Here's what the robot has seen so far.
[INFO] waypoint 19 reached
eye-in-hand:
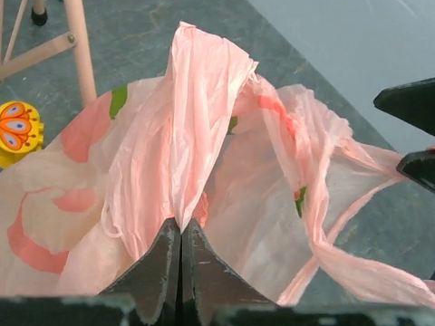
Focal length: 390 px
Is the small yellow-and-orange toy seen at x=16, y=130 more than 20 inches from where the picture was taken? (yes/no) No.
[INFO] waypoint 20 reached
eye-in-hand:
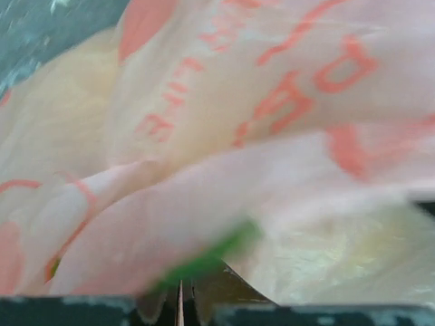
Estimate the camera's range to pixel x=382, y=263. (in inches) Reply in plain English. The camera sees pixel x=382, y=263 at a depth of 7.6 inches.
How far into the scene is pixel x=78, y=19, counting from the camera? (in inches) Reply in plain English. From the lens, pixel x=78, y=19 is about 9.1 inches away.
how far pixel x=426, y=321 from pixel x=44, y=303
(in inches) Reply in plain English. As the crow flies, pixel x=426, y=321 to pixel x=44, y=303 is 1.3 inches.
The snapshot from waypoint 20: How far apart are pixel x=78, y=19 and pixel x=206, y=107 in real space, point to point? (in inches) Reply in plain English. Straight-line distance, pixel x=78, y=19 to pixel x=206, y=107: 4.8 inches.
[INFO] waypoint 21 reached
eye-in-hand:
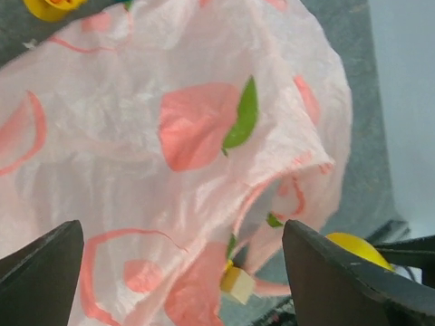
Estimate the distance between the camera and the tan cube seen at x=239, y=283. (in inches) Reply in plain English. From where the picture was taken, the tan cube seen at x=239, y=283 is about 16.8 inches away.
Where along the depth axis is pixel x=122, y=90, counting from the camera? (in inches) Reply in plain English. Pixel x=122, y=90 is at a depth of 9.6 inches.
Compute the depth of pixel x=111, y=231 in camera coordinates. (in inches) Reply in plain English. From the lens, pixel x=111, y=231 is about 9.7 inches away.
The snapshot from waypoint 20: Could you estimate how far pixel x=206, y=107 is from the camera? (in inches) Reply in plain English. Pixel x=206, y=107 appears at a camera distance of 6.4 inches.
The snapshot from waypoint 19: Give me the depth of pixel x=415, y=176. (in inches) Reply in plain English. Relative to the camera, pixel x=415, y=176 sits at a depth of 9.1 inches.
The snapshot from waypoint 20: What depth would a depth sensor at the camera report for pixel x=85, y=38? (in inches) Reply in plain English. The distance from the camera to pixel x=85, y=38 is 9.1 inches.
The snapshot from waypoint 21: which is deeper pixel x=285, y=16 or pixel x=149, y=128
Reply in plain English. Of pixel x=285, y=16 and pixel x=149, y=128, the one farther from the camera is pixel x=285, y=16.
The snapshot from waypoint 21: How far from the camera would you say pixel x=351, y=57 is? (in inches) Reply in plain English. The camera sees pixel x=351, y=57 at a depth of 26.2 inches.
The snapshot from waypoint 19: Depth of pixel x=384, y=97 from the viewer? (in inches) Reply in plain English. The camera's distance to pixel x=384, y=97 comes out to 11.5 inches.
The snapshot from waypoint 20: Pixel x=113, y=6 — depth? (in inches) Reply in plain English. Pixel x=113, y=6 appears at a camera distance of 9.2 inches.
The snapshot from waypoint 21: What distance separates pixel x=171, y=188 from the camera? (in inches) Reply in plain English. The distance between the lens and pixel x=171, y=188 is 10.1 inches.
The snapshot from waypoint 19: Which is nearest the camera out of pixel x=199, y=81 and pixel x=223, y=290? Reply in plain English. Looking at pixel x=199, y=81 and pixel x=223, y=290, what sits nearer the lens is pixel x=223, y=290.
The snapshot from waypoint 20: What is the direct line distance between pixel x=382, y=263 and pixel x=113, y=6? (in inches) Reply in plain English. The segment joining pixel x=382, y=263 and pixel x=113, y=6 has a length of 8.1 inches.
